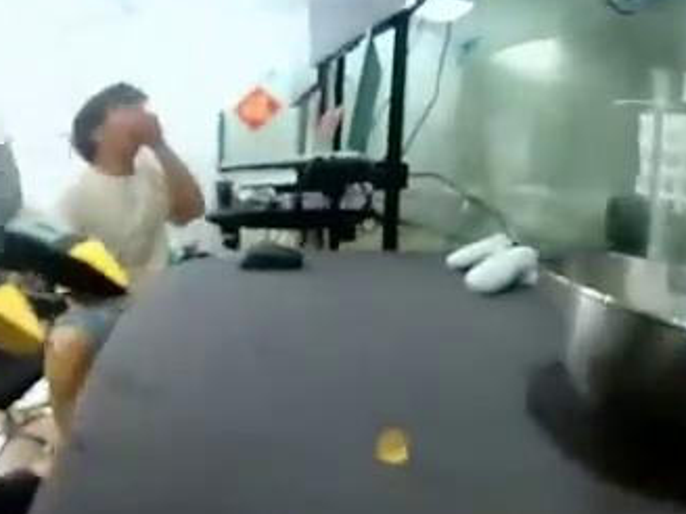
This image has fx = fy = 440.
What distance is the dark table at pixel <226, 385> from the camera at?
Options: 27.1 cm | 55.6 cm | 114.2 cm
27.1 cm
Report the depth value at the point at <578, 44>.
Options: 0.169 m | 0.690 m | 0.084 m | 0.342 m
0.690 m
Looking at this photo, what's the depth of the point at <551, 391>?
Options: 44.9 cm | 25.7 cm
25.7 cm
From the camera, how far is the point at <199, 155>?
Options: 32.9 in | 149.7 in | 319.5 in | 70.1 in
149.7 in
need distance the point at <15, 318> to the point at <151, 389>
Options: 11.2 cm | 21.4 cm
11.2 cm
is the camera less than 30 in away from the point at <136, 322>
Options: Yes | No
Yes
